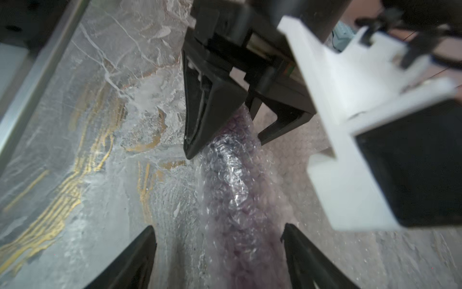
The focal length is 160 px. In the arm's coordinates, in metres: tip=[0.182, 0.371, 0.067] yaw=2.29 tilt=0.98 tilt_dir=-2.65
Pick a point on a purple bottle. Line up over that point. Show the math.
Purple bottle: at (238, 250)
Going straight down, the gripper lands at: (203, 233)
Gap right in the image ≈ 0.010 m
Gap up in the image ≈ -0.007 m
Image right, in the arm's axes = (cos(yaw), sin(yaw)) = (cos(2.29), sin(2.29)) = (-0.659, 0.752)
Image up, in the arm's axes = (-sin(yaw), cos(yaw)) = (-0.752, -0.659)
Move = gap right × image right + gap up × image up = 0.010 × (-0.659, 0.752) + (-0.007) × (-0.752, -0.659) = (-0.001, 0.012) m
New position = tip + move = (0.182, 0.371) + (-0.001, 0.012) = (0.181, 0.383) m
Distance to move = √((-0.001)² + 0.012²) = 0.012 m
Lined up before the move (within 0.02 m)? 0.012 < 0.02, so yes
